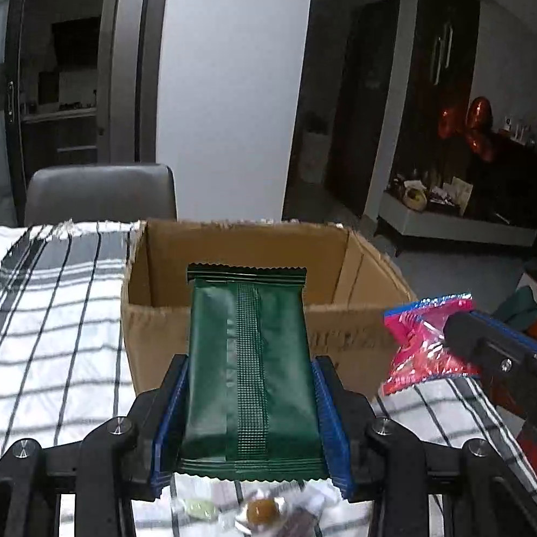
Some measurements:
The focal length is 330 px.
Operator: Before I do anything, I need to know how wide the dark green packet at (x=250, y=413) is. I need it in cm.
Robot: About 4.2 centimeters.
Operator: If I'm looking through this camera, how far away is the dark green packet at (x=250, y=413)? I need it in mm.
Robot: Its depth is about 99 millimeters.
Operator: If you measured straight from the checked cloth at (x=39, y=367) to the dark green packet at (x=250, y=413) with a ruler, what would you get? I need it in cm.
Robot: Roughly 34.7 centimeters in a straight line.
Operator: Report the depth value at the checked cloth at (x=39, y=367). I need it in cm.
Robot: Close to 33.0 centimeters.
